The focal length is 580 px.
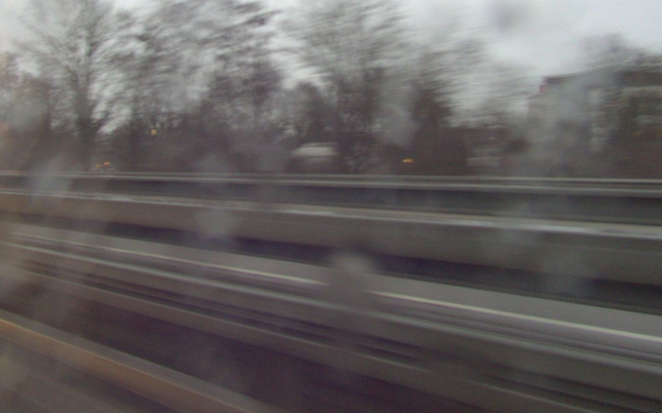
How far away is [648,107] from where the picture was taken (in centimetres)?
3460

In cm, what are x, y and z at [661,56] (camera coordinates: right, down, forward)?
(1879, -849, 3551)

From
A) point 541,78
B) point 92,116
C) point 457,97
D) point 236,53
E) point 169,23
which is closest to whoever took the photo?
point 169,23

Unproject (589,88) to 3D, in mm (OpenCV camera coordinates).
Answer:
(15147, -6837, 36181)

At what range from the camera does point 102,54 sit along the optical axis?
1428 inches

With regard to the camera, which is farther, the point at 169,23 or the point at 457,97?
the point at 457,97

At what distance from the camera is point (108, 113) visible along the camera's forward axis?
34.8 meters

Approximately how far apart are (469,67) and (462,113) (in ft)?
6.39

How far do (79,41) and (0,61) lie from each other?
23.1 m

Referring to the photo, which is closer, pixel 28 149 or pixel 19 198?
pixel 19 198

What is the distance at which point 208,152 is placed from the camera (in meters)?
29.0

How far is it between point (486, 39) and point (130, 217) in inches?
565

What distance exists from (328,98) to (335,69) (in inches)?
50.0

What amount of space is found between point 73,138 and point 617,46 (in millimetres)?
34701

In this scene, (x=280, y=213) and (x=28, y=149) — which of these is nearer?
(x=280, y=213)

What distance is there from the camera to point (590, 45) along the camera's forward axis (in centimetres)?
3690

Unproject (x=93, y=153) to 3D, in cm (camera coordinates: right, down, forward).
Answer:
(-1453, -304, 3365)

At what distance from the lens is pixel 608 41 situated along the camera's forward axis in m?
35.7

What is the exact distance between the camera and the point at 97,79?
31.6 meters

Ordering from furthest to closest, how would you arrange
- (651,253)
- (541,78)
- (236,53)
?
(236,53), (541,78), (651,253)

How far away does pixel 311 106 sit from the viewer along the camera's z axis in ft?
78.3

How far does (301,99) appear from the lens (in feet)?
77.5

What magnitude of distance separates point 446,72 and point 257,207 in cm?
1670
